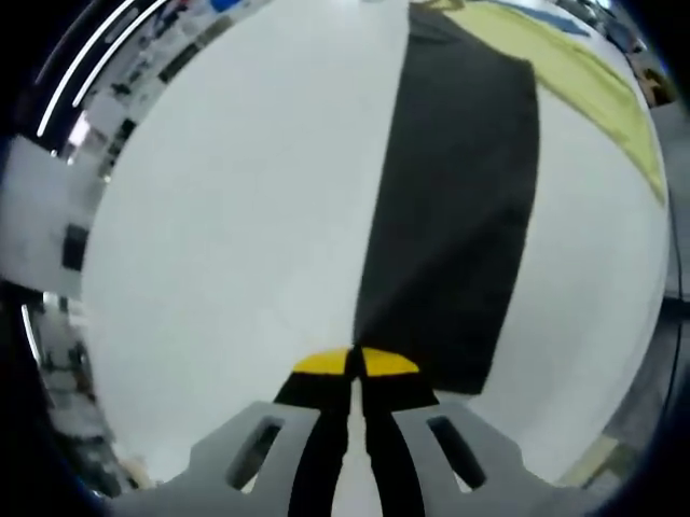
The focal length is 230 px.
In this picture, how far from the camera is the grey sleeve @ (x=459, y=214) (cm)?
13.4cm.
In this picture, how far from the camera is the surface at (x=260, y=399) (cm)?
13.9cm.
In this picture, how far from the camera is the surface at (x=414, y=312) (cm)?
13.3cm.
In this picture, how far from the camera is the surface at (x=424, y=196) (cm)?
14.3cm.
